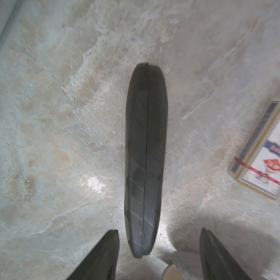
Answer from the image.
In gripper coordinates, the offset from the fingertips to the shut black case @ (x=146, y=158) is 1.1 cm to the left, 2.1 cm up and 5.0 cm forward.
